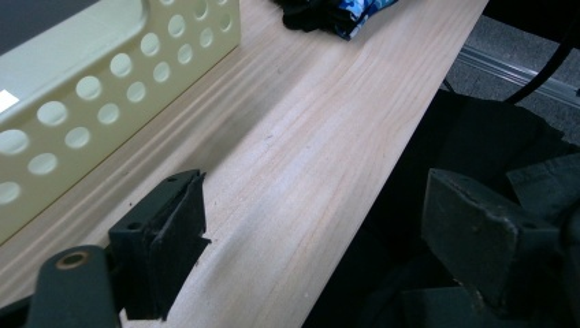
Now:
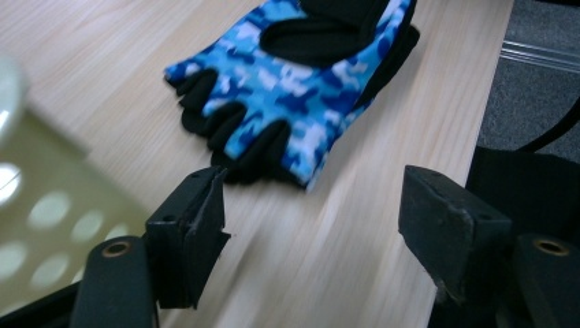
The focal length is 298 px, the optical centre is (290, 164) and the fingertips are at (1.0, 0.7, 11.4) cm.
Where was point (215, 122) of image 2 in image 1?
out of view
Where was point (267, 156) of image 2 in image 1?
[329, 1]
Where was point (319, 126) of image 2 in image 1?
out of view
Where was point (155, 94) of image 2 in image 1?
out of view
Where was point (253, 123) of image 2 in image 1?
out of view
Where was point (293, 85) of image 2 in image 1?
out of view
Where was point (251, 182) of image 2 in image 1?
[309, 31]
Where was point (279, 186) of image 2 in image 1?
[328, 36]
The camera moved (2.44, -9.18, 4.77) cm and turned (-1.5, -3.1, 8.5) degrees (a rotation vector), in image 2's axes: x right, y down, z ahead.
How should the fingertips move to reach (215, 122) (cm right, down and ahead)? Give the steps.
Same point in image 1: out of view, so can't triangulate
Estimated depth ~ 14.0 cm
Right of the camera = (x - centre x) * depth / focal length = (215 - 290) * 14.0 / 298 = -3.5 cm
Down from the camera = (y - centre y) * depth / focal length = (122 - 164) * 14.0 / 298 = -2.0 cm
From the fingertips = (right, down, depth) - fingertips = (-3.5, -2.0, 14.0) - (1.0, 0.7, 11.4) = (-4.5, -2.7, 2.6) cm
Between the fingers? no
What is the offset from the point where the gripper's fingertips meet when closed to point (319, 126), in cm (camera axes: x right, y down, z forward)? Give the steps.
Same point in image 1: out of view, so can't triangulate
Estimated depth ~ 12.6 cm
Right of the camera = (x - centre x) * depth / focal length = (319 - 290) * 12.6 / 298 = 1.2 cm
Down from the camera = (y - centre y) * depth / focal length = (126 - 164) * 12.6 / 298 = -1.6 cm
From the fingertips = (right, down, depth) - fingertips = (1.2, -1.6, 12.6) - (1.0, 0.7, 11.4) = (0.2, -2.3, 1.2) cm
Between the fingers? no
